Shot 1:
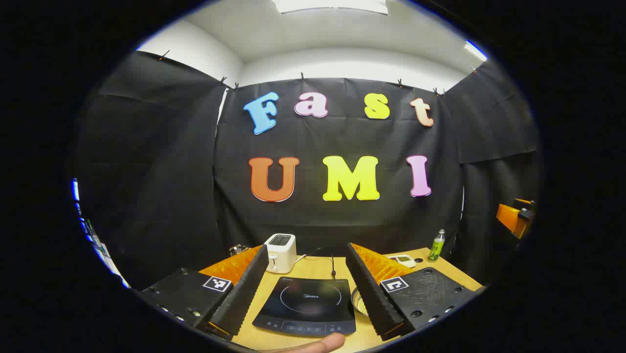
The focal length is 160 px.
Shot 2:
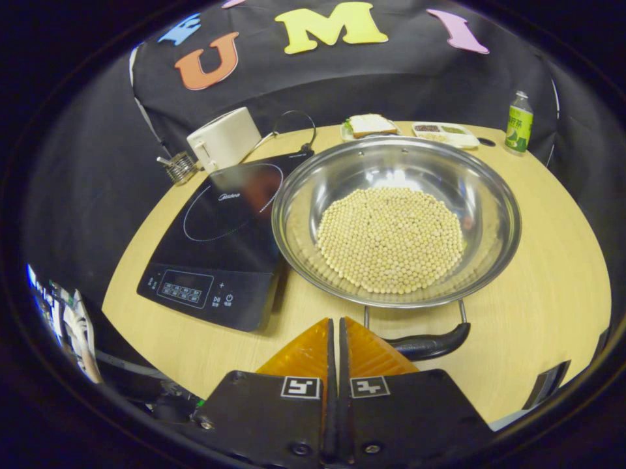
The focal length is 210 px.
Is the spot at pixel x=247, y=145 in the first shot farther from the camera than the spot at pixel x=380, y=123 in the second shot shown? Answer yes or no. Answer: Yes.
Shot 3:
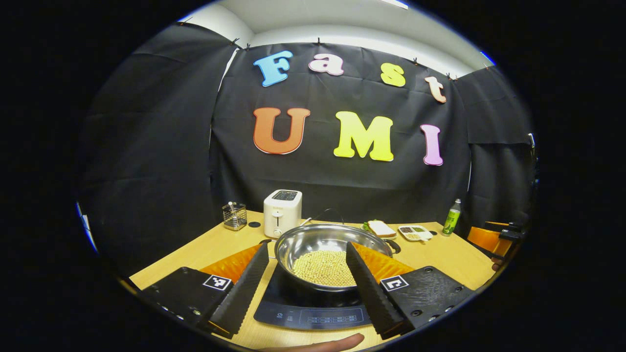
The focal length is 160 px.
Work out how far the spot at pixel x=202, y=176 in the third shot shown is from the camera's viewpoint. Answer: 72.0 centimetres.
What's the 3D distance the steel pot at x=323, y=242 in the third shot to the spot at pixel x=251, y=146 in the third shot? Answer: 66.0 centimetres.
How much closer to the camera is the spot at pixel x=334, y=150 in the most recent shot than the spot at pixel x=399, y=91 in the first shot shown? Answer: 12.7 centimetres.
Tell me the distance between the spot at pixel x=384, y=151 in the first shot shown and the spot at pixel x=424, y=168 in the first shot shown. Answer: 30.5 centimetres.
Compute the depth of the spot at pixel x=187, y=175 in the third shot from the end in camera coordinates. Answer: 71.8 centimetres.
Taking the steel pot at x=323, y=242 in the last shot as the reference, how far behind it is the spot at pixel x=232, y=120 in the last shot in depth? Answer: 36.4 centimetres.
